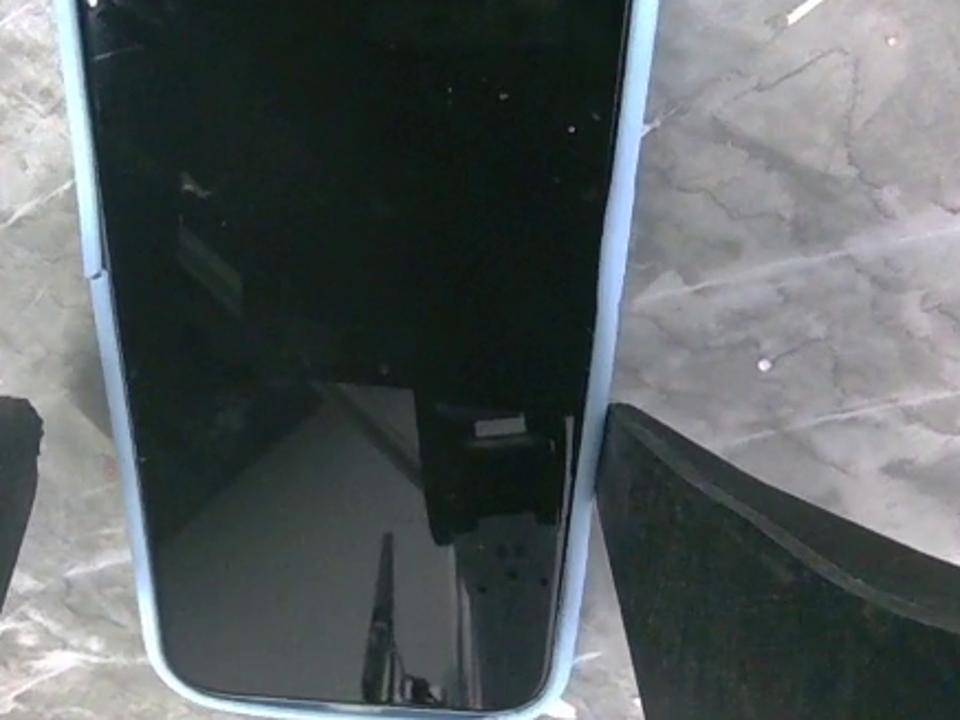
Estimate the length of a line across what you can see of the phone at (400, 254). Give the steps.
Actual span ≈ 8.1 cm
Edge pixels: (84, 254), (626, 254)
Span in pixels = 626 − 84 = 542 px
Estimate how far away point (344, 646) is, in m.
0.175
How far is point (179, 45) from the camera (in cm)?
13.0
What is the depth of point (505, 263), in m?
0.139
